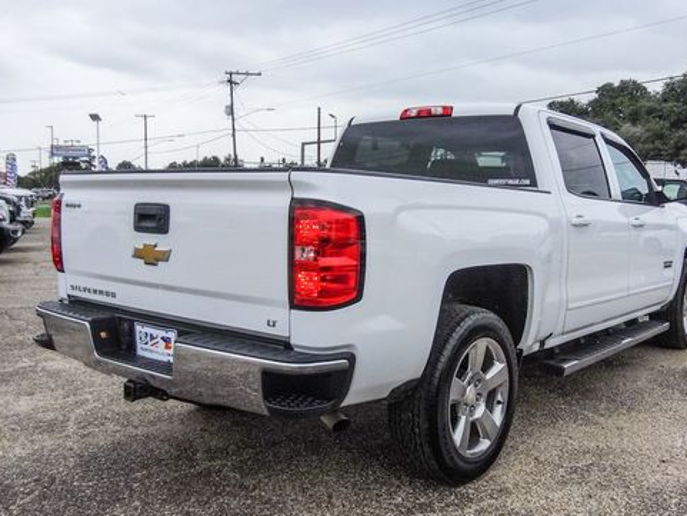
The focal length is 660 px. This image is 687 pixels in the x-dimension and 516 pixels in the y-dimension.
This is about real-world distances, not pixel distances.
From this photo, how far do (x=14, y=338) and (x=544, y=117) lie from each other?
16.8ft

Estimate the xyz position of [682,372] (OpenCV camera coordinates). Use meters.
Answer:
(2.64, 0.89, 5.03)

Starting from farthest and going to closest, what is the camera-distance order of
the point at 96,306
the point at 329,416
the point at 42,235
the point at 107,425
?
the point at 42,235 → the point at 107,425 → the point at 96,306 → the point at 329,416

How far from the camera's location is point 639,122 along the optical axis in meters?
47.2

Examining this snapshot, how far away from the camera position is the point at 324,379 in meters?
2.49

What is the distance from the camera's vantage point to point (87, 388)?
15.6 feet

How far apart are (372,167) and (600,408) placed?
2.15 meters

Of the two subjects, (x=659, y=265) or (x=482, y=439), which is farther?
(x=659, y=265)

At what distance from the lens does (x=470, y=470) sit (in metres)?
3.08

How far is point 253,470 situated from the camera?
10.9 feet

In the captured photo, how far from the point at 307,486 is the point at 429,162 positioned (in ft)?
6.77

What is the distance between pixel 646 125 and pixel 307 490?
43.9 m

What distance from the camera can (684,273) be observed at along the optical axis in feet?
18.5

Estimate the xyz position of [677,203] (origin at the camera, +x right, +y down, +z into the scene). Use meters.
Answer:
(3.14, -0.51, 6.06)

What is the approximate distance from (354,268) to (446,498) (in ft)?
4.04

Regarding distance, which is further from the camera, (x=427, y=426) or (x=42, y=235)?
(x=42, y=235)

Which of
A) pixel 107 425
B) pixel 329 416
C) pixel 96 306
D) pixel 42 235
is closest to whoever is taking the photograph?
pixel 329 416

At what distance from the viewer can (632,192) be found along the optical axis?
492cm

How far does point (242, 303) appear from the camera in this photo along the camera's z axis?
2676mm

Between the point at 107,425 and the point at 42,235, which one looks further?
the point at 42,235

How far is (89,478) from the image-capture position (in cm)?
328

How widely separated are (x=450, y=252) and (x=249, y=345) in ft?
3.10

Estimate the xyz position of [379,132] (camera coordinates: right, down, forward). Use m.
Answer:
(0.24, -0.83, 4.40)
